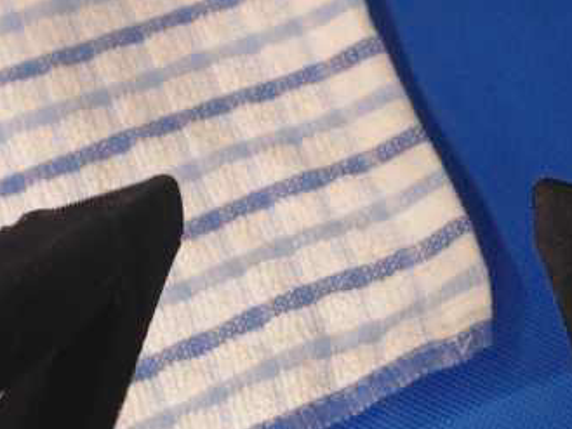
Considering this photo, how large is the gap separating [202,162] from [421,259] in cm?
6.2

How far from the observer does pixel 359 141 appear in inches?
11.75

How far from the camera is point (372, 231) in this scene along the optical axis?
29.1 cm

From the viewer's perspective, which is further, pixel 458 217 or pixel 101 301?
pixel 458 217

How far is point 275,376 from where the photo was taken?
0.28 meters

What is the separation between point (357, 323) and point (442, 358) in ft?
0.07

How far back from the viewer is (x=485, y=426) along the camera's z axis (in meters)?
0.28

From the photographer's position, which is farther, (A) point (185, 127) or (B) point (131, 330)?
(A) point (185, 127)

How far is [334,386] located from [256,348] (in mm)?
21

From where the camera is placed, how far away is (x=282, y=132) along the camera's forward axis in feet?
0.98

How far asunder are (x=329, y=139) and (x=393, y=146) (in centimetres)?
1.7

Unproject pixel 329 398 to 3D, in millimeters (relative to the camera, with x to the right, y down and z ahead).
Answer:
(11, 45, 277)

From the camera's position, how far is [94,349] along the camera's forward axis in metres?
0.14

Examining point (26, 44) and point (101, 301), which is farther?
point (26, 44)

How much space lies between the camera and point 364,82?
0.30 metres

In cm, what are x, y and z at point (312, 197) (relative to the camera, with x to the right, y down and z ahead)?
(0.7, -0.5, 29.4)

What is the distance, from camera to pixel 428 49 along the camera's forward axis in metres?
0.31

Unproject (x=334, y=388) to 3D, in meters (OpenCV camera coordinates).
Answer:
(0.012, 0.042, 0.278)

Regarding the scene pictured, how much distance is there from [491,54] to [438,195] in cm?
4.6

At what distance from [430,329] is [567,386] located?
37mm

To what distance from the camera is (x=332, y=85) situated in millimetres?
303
